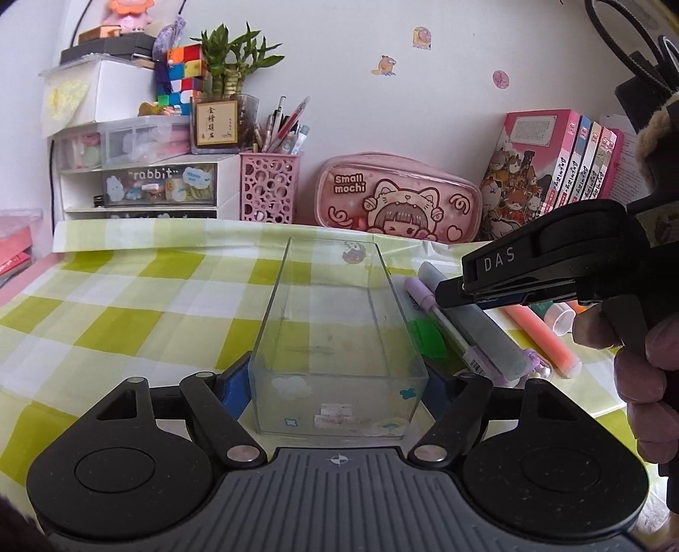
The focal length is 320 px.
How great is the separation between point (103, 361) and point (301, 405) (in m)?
0.142

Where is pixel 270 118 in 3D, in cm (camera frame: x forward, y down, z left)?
(37.1, -22.2, 9.0)

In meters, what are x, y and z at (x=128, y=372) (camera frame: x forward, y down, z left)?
(0.157, 0.052, 0.127)

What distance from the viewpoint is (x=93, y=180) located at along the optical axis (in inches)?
11.46

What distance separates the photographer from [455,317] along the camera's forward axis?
8.13 inches

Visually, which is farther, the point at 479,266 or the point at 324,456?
the point at 479,266

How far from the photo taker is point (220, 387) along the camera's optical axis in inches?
3.78

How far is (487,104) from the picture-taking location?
401mm

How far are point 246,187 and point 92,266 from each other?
0.719ft

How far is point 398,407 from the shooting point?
0.119 m

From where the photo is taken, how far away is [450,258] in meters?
0.362

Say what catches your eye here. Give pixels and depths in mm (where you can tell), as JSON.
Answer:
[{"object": "counter", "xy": [127, 297], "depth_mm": 228}, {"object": "clear rectangular plastic box", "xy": [335, 323]}]

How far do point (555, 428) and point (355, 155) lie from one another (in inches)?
14.87

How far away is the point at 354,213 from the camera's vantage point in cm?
38.7

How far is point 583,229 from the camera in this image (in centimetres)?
8.1

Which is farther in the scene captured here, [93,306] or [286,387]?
[93,306]

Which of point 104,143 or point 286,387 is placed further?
point 104,143

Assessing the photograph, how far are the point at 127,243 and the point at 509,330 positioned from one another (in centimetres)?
37.7
